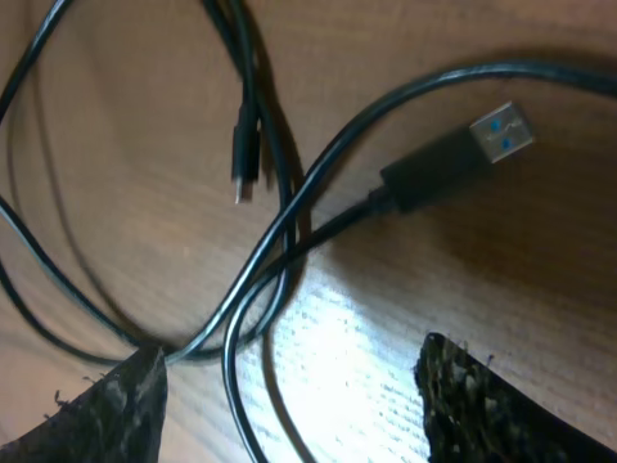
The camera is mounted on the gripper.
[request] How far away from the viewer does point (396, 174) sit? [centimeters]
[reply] 12.6
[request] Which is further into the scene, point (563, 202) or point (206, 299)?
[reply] point (206, 299)
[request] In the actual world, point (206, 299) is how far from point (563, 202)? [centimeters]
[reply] 12.1
